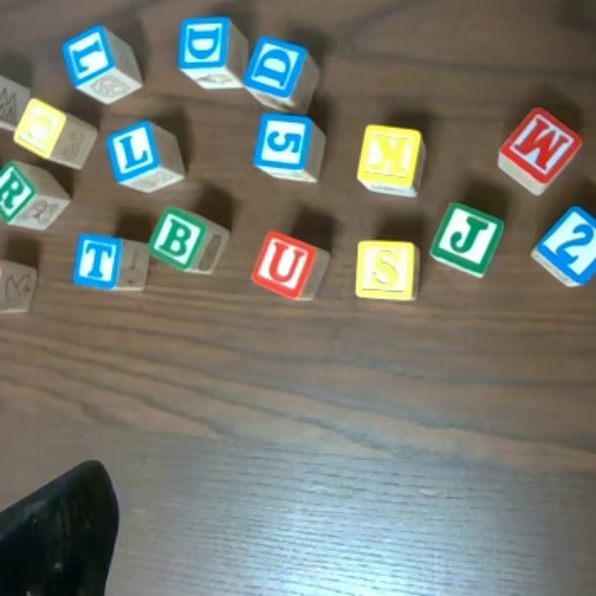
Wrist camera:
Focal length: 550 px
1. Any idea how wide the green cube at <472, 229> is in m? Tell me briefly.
The real width of the green cube at <472, 229> is roughly 0.030 meters.
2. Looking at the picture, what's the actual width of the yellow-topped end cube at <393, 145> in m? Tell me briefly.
The estimated width of the yellow-topped end cube at <393, 145> is 0.032 meters.
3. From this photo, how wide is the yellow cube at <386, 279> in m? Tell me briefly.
To fit around the yellow cube at <386, 279>, the fingers should spread 0.032 meters.
